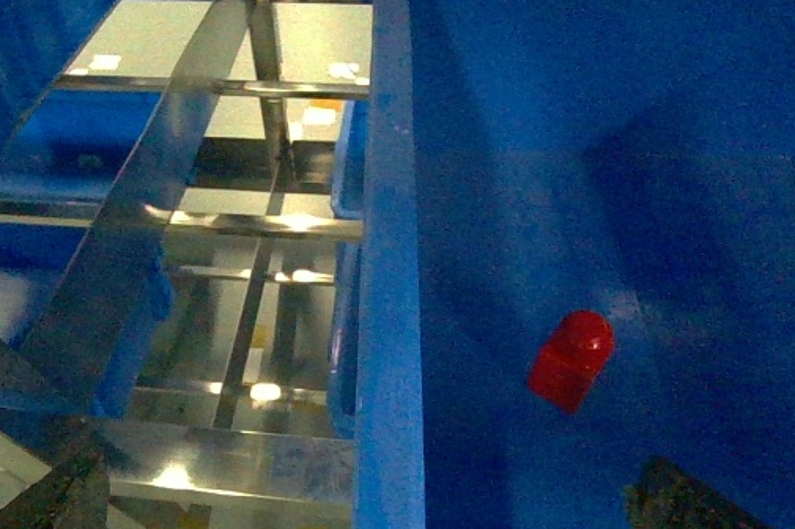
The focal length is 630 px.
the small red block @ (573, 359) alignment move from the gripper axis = 126 mm to the right / 111 mm down
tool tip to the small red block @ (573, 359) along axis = 205 mm
